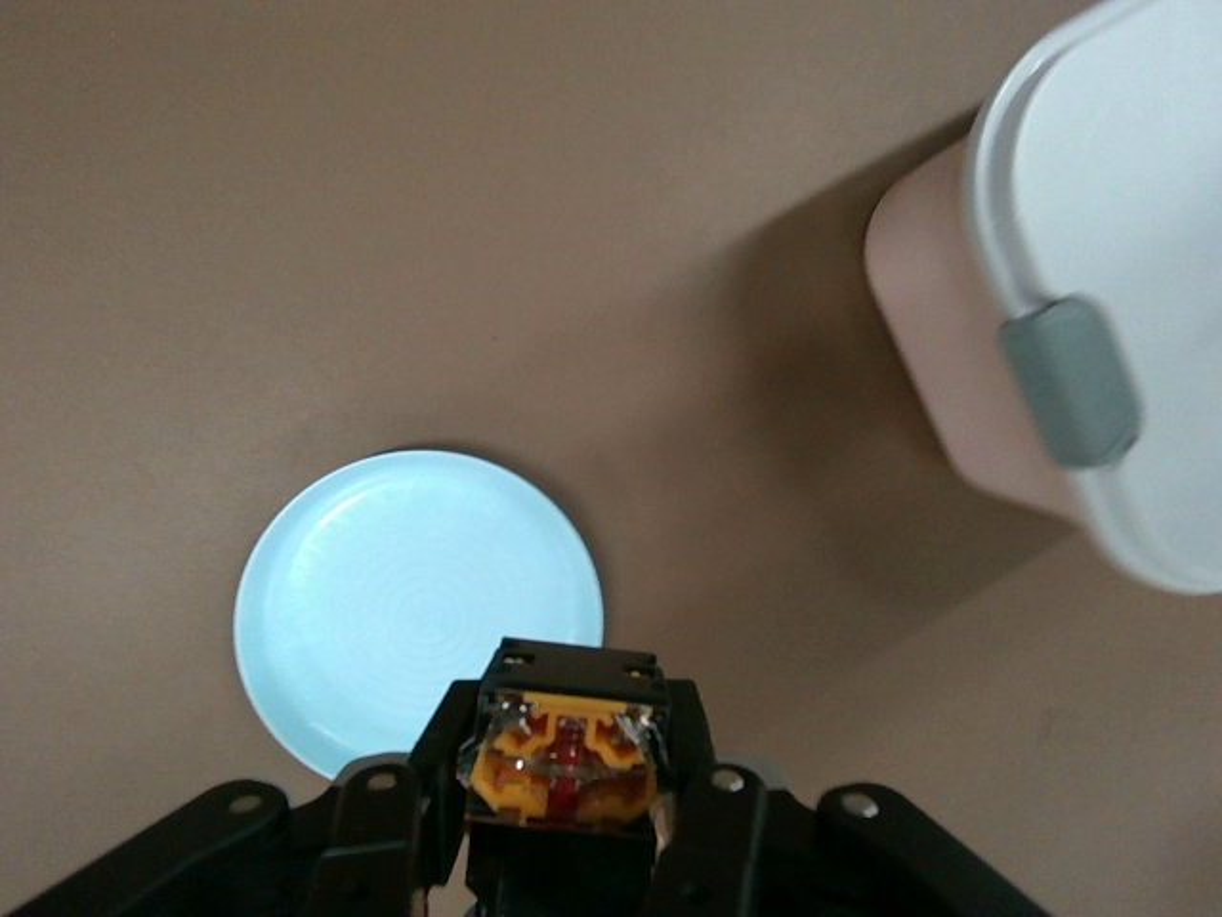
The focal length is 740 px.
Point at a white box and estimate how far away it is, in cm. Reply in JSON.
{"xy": [1117, 249], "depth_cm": 27.6}
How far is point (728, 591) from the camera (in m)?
0.43
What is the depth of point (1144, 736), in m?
0.49
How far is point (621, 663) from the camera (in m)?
0.15
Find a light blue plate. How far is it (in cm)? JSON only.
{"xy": [382, 602], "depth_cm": 38.6}
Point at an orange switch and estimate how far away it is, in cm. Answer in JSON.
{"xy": [566, 755], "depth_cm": 12.5}
